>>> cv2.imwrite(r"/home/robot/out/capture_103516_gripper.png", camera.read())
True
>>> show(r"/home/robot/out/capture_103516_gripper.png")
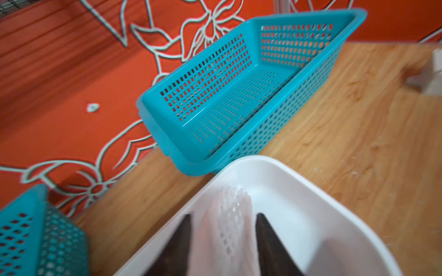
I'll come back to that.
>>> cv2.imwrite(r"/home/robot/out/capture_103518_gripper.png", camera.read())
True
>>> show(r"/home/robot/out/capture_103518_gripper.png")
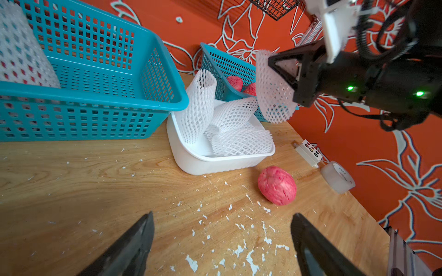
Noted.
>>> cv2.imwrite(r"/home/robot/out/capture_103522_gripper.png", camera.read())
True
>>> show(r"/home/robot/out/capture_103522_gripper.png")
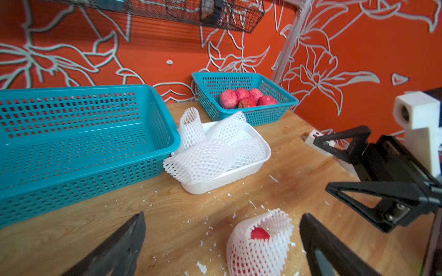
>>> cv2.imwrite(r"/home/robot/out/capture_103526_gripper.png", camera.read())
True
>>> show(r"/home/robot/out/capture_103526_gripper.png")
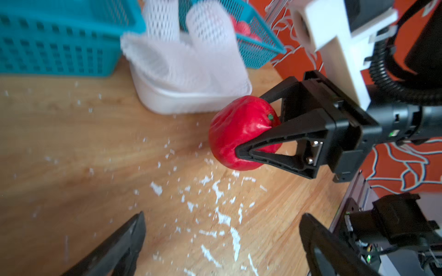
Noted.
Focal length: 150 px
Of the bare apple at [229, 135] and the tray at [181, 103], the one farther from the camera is the tray.
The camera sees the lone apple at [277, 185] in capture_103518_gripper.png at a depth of 30 centimetres.
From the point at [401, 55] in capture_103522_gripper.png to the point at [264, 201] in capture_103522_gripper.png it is 62 centimetres.
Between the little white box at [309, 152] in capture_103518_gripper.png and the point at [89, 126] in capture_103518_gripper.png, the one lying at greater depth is the little white box at [309, 152] in capture_103518_gripper.png.
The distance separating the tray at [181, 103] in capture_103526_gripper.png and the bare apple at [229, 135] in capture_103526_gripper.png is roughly 13 centimetres.
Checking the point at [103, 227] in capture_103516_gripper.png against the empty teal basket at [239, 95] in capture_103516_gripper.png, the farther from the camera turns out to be the empty teal basket at [239, 95] in capture_103516_gripper.png.
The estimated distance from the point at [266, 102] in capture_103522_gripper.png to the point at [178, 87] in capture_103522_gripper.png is 35 centimetres.
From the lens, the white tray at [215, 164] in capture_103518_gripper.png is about 27 centimetres away.
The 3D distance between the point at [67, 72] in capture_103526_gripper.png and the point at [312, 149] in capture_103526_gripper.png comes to 33 centimetres.
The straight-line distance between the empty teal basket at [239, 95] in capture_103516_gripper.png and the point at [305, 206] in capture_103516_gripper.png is 27 centimetres.
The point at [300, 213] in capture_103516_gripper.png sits 18 centimetres from the camera.
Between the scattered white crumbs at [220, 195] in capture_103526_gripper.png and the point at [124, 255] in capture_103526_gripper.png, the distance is 19 centimetres.
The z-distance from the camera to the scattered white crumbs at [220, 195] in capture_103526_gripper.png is 26 centimetres.
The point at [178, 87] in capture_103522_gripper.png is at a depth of 60 centimetres.
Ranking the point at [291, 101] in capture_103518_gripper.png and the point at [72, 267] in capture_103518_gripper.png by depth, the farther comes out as the point at [291, 101] in capture_103518_gripper.png.
